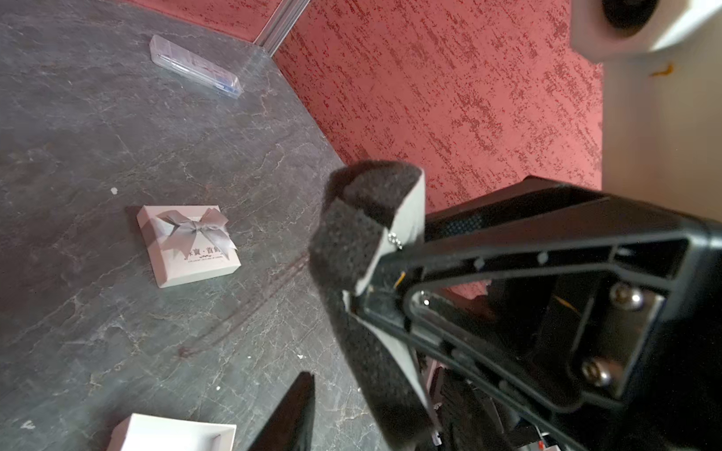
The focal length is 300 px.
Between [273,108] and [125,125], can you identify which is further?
[273,108]

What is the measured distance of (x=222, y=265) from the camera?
32.1 centimetres

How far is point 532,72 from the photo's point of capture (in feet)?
1.761

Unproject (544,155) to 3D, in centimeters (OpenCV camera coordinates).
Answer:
(36.5, -13.0, 56.5)

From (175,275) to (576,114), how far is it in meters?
0.664

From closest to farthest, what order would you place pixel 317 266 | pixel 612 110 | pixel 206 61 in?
pixel 317 266 < pixel 612 110 < pixel 206 61

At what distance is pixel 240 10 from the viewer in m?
0.608

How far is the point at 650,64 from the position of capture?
81 millimetres

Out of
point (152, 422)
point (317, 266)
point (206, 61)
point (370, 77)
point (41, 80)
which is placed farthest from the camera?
point (370, 77)

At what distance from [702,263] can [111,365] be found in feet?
1.081

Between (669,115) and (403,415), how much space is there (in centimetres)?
11.0

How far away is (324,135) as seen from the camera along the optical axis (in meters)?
0.684

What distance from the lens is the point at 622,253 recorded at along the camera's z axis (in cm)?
6.8

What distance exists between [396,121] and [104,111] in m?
0.495

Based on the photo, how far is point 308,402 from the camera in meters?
0.086

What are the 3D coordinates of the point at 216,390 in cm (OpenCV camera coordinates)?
(-12.7, 13.7, 27.9)

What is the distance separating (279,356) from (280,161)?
0.995ft

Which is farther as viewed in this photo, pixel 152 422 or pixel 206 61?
pixel 206 61

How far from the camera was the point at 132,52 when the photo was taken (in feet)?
1.334

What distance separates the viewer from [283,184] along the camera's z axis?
0.493 meters

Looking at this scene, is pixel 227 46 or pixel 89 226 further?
pixel 227 46

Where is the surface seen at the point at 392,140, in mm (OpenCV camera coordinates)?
(73, -184, 679)

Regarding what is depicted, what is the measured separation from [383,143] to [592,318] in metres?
0.643
